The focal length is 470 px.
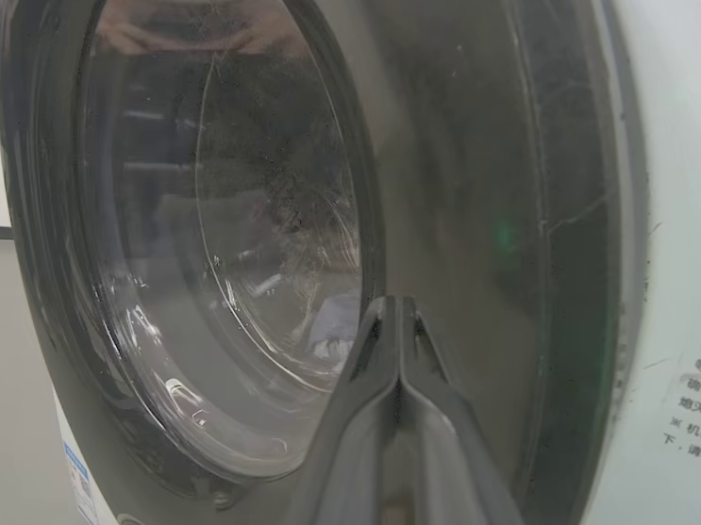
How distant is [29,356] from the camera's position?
913mm

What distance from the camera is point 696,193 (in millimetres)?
100

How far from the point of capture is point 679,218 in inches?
4.07

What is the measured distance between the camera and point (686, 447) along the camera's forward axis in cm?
11.3

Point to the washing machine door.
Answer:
(479,130)

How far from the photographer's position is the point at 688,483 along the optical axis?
0.376 feet

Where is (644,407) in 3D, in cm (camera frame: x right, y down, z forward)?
(7.6, 3.8, 11.8)

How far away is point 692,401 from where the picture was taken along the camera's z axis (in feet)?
0.361

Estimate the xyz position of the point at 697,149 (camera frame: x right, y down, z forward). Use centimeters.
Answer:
(7.8, -2.5, 9.8)

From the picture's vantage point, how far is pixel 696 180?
99mm

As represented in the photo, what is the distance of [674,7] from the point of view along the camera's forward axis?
9.4cm
